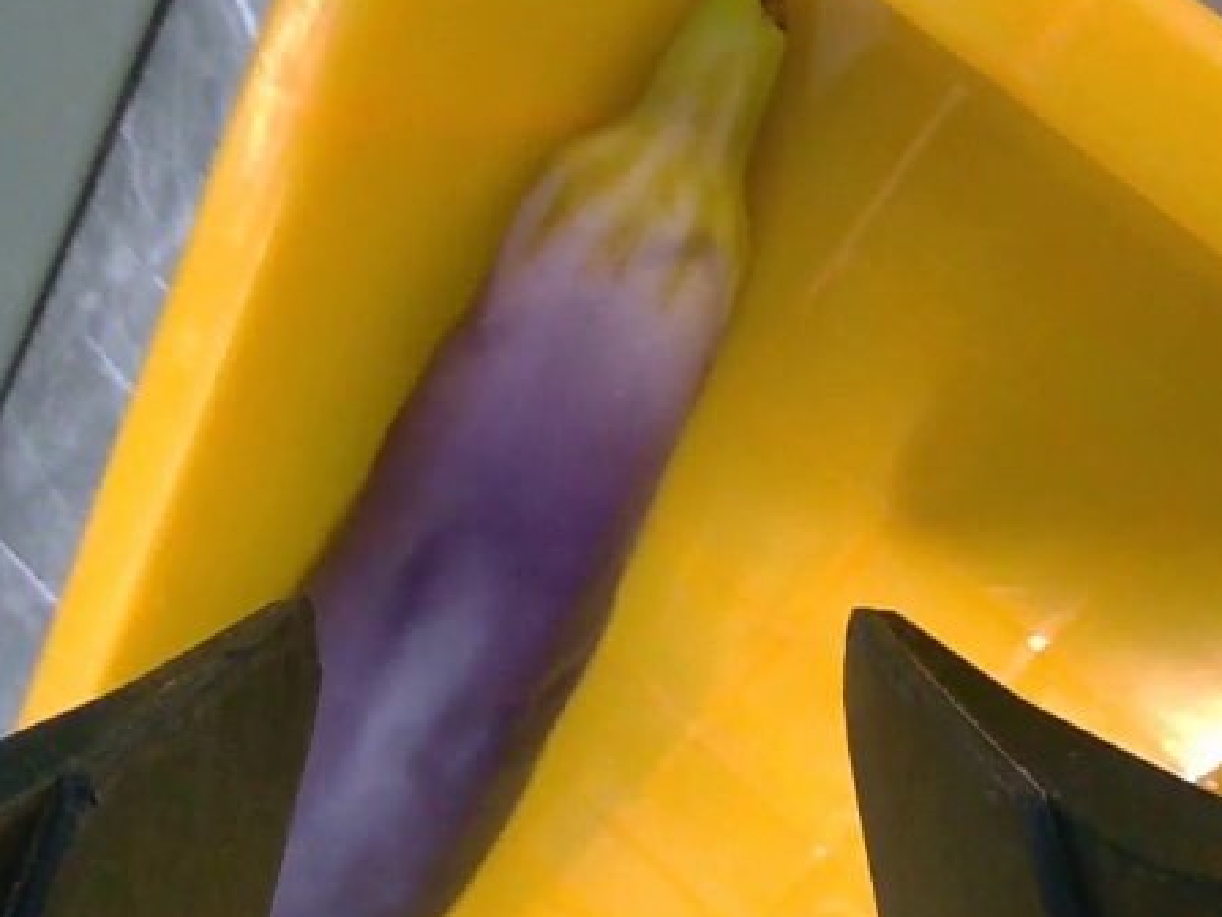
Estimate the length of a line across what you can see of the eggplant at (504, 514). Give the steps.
Physical size: about 3.7 cm
Endpoints: (379, 452), (621, 572)
Size in pixels = sqrt((621 - 379)^2 + (572 - 452)^2) = 270 px
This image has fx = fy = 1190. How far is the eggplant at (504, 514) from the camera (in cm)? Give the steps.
Depth = focal length * physical size / size in pixels = 1190 * 3.7 / 270 = 16.3 cm
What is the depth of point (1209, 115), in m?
0.079
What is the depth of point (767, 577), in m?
0.177
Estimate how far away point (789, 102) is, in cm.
15.4
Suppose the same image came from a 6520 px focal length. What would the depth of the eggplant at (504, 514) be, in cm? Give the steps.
Depth = focal length * physical size / size in pixels = 6520 * 3.7 / 270 = 89.3 cm
